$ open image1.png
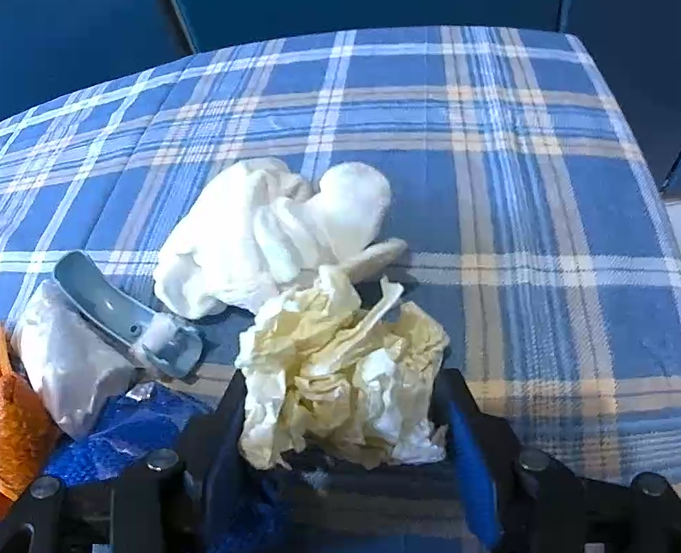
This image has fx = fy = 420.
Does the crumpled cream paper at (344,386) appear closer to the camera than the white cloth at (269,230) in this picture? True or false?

True

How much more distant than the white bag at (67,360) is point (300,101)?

0.10m

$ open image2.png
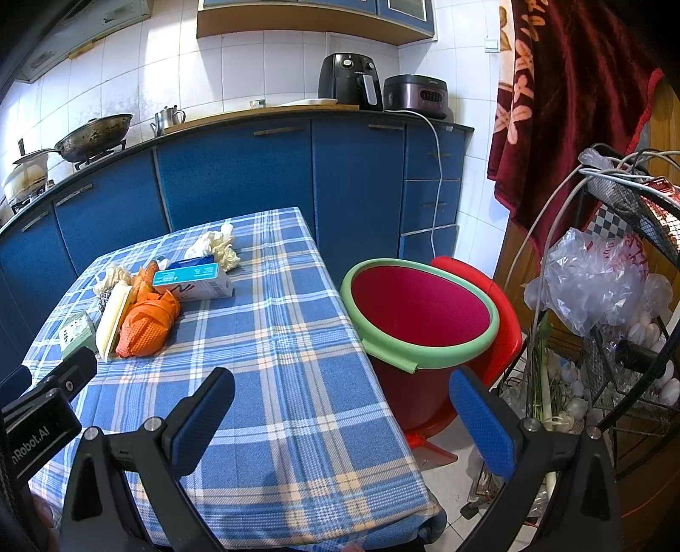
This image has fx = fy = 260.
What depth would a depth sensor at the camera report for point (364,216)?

0.94m

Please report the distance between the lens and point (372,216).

0.95m

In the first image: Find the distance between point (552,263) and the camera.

0.14m

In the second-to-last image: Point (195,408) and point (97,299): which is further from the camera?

Point (97,299)

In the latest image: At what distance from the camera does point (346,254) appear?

0.99m

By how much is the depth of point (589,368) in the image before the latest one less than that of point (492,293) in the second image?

0.28m

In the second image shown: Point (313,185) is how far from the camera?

0.78m

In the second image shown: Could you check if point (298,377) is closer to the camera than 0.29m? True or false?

True

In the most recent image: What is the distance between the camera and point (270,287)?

0.30m

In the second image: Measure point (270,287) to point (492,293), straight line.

0.36m

